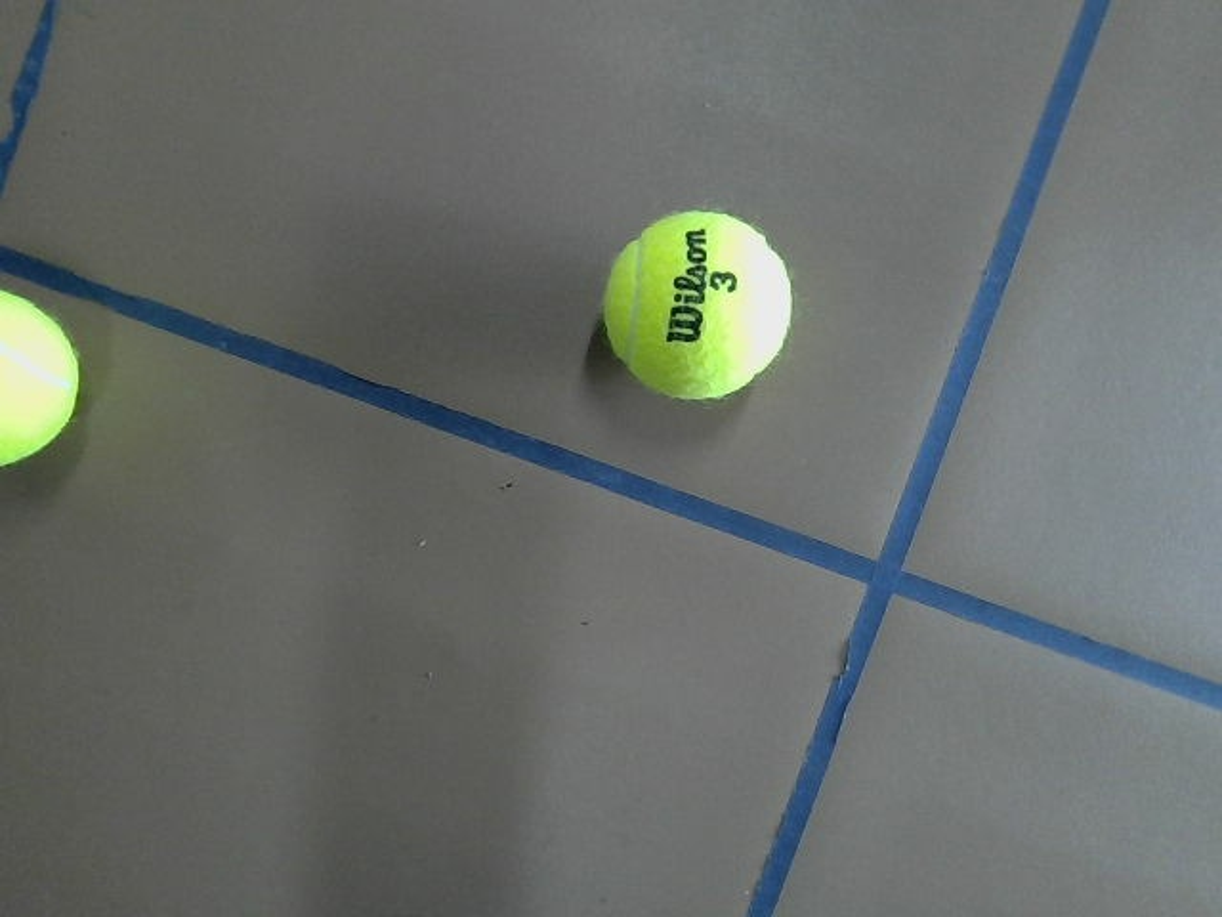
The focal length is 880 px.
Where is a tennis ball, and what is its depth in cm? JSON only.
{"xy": [697, 287], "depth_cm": 29.8}
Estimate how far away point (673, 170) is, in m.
0.361
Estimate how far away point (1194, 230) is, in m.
0.360
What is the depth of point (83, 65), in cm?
36.3
